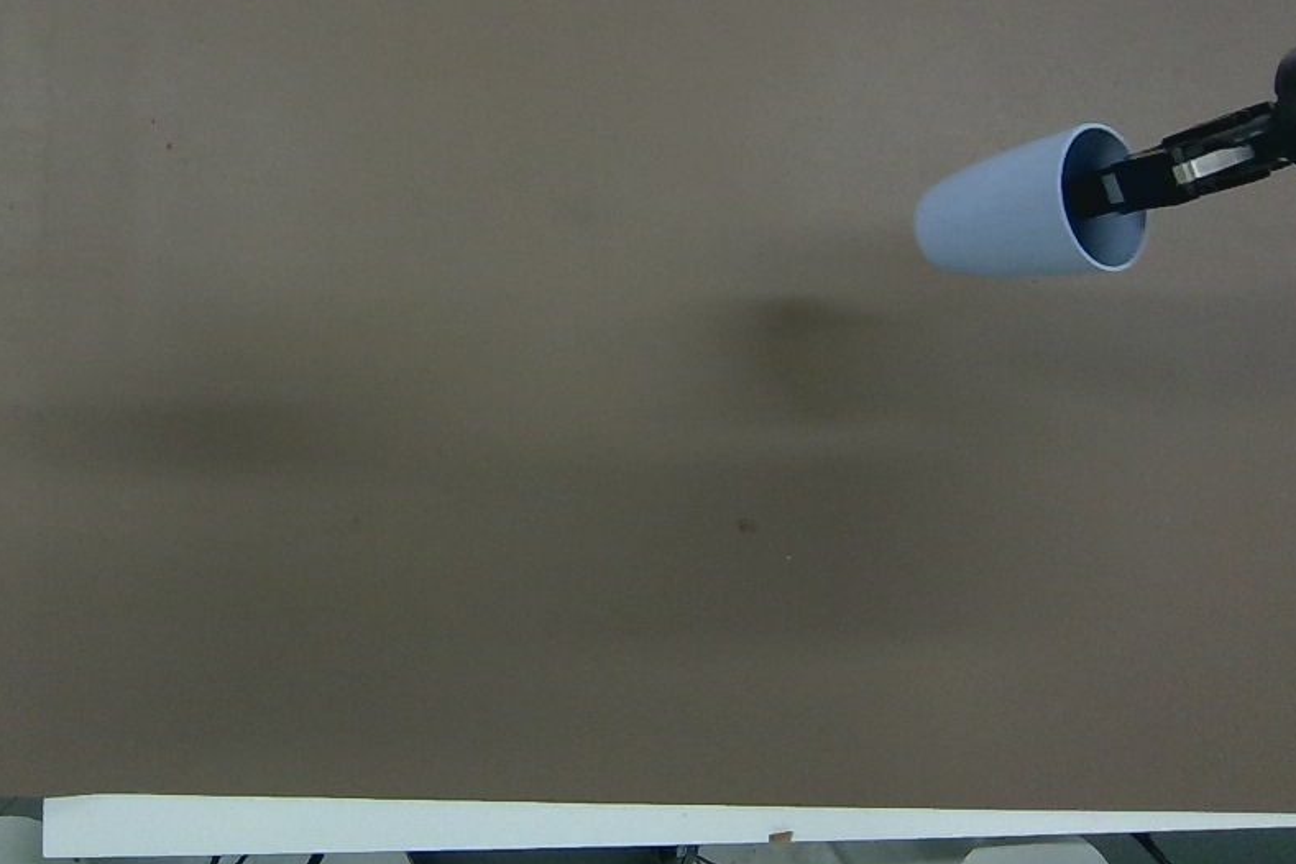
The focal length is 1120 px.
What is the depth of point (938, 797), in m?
0.82
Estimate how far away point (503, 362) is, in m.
0.85
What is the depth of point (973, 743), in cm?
82.2
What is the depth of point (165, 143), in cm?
85.7
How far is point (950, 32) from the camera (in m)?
0.87
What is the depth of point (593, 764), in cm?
81.8
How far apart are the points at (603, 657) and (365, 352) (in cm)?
28.8
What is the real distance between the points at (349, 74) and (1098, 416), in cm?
62.7
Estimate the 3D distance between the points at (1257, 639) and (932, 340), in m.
0.32
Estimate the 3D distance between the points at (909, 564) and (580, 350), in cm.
29.3
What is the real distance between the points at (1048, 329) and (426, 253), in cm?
47.6
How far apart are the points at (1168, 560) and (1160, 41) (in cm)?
39.9
